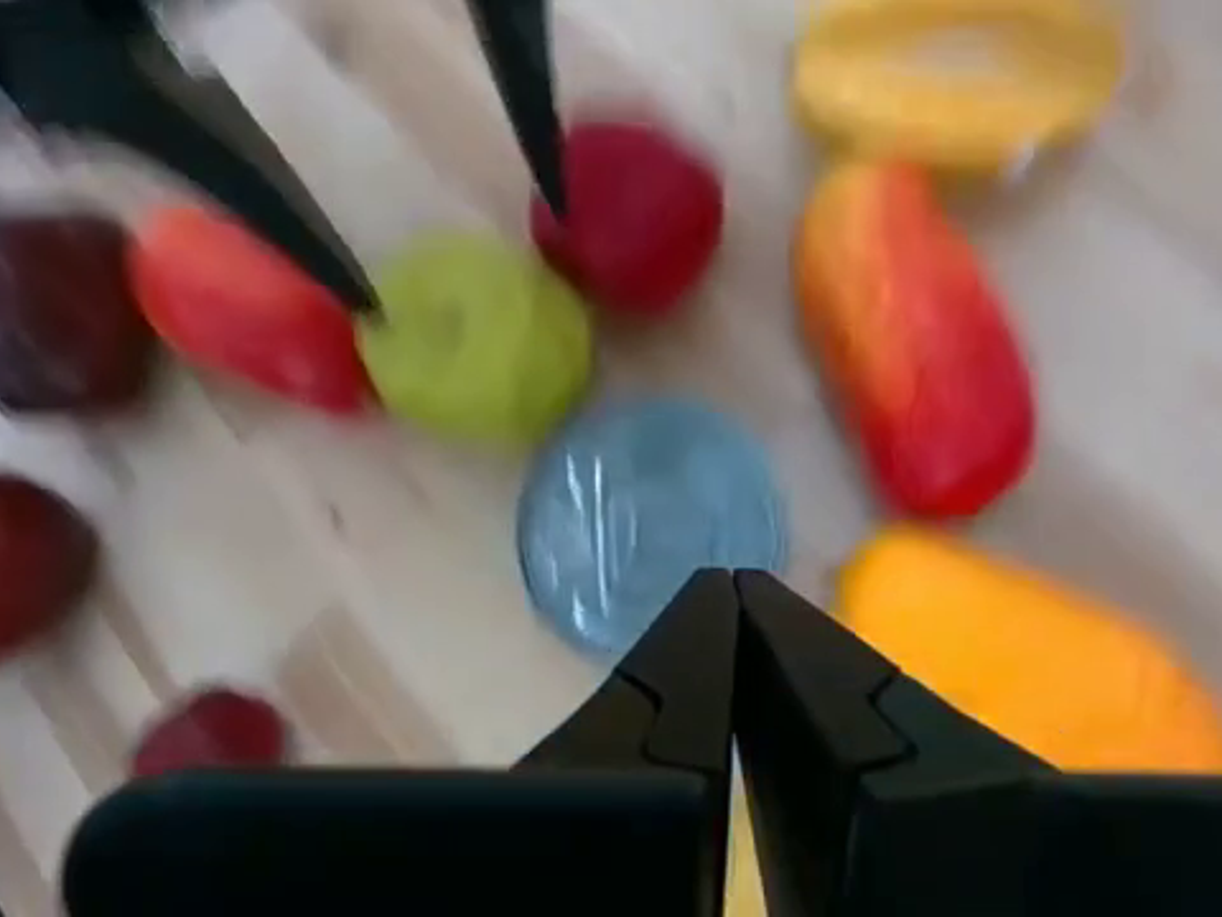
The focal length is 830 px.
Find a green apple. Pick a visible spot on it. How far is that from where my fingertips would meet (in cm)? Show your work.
Where the fingertips would meet: at (734, 603), depth ≈ 10.9 cm
Green apple: at (479, 352), depth ≈ 24.6 cm
Forward = object depth - fingertip depth = 24.6 - 10.9 = 13.7 cm
Right of the fingertips ≈ -6.2 cm
Down from the fingertips ≈ -5.1 cm
Straight-line distance = √(forward² + right² + down²) = √(13.7² + (-6.2)² + (-5.1)²) = 15.9 cm
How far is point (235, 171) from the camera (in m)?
0.178
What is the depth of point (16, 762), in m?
0.326
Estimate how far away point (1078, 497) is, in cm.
26.1
